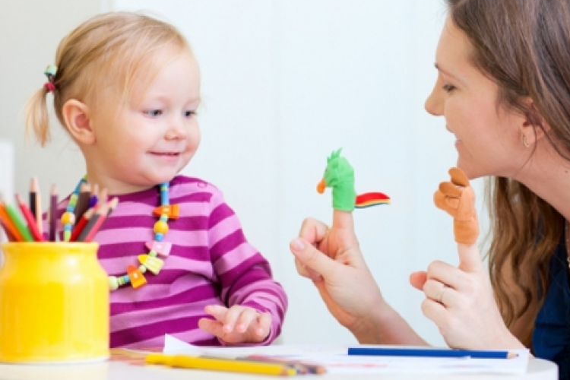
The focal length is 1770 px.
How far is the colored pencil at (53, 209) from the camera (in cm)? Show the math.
Opposite edges: (54, 184), (53, 241)
Actual span across the view ≈ 4.9 cm
Span in pixels = √((54 − 53)² + (241 − 184)²) = 57 px
Distance = focal length × actual span ÷ span in pixels = 1770 × 4.9 ÷ 57 = 152.2 cm
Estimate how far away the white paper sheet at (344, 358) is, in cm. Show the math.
Opposite edges: (162, 349), (526, 365)
Actual span across the view ≈ 31.1 cm
Span in pixels = √((526 − 162)² + (365 − 349)²) = 364 px
Distance = focal length × actual span ÷ span in pixels = 1770 × 31.1 ÷ 364 = 151.2 cm
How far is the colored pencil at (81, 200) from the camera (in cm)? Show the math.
Opposite edges: (87, 182), (75, 224)
Actual span across the view ≈ 3.7 cm
Span in pixels = √((87 − 75)² + (224 − 182)²) = 44 px
Distance = focal length × actual span ÷ span in pixels = 1770 × 3.7 ÷ 44 = 148.8 cm
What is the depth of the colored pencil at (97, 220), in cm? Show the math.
Opposite edges: (113, 197), (81, 242)
Actual span across the view ≈ 4.7 cm
Span in pixels = √((113 − 81)² + (242 − 197)²) = 55 px
Distance = focal length × actual span ÷ span in pixels = 1770 × 4.7 ÷ 55 = 151.3 cm
